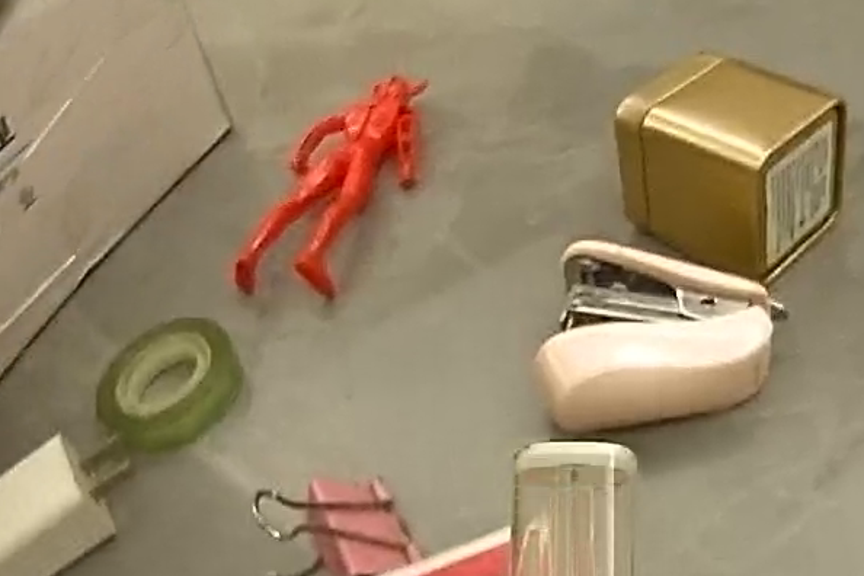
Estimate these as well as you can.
Which way does the green tape roll slide in the picture if it's pulled away from the pale pink stapler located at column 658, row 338, left or right?
Answer:
Left.
If a visual-servo error is the green tape roll's pixel position minus the pale pink stapler's, does the x part of that error point right or left?
Answer:
Left.
